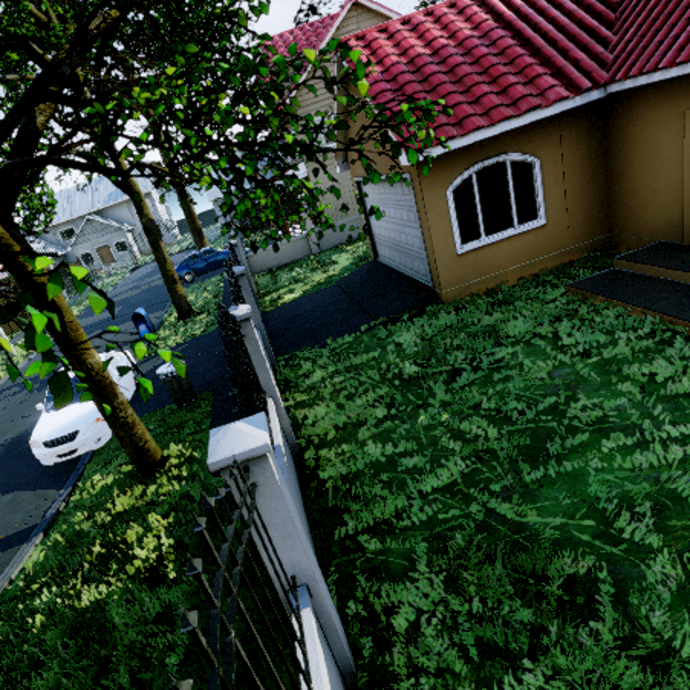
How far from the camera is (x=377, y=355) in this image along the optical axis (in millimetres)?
9924

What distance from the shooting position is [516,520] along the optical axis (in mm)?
5430

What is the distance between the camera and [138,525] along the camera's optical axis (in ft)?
22.3

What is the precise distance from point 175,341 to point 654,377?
13684 mm

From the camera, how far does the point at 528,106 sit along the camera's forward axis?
32.9ft

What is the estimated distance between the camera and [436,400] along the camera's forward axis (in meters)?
8.07

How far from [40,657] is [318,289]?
13.0 metres

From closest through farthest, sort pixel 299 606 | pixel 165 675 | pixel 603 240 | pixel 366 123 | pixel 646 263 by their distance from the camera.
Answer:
1. pixel 299 606
2. pixel 165 675
3. pixel 646 263
4. pixel 603 240
5. pixel 366 123

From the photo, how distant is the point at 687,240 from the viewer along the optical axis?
982cm

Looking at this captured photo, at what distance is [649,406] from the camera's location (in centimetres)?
640

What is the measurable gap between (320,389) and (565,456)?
424 centimetres

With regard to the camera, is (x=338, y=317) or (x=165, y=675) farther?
(x=338, y=317)

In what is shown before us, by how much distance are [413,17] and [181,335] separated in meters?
11.2

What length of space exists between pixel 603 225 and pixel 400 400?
7.02m

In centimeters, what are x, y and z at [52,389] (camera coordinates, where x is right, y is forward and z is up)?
(-128, 201, -19)

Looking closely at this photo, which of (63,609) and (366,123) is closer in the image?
(63,609)

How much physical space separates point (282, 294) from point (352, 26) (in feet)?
46.9

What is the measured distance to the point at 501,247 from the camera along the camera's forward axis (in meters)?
11.3

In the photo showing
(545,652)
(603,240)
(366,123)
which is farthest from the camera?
(366,123)

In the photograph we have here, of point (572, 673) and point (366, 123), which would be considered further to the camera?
point (366, 123)

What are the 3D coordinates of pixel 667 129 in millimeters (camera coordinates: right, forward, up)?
(5561, 9611, 3694)

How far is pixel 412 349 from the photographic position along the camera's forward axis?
9.45 metres

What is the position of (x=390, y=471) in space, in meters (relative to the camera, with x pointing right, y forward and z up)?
(0.62, 6.76, -1.78)
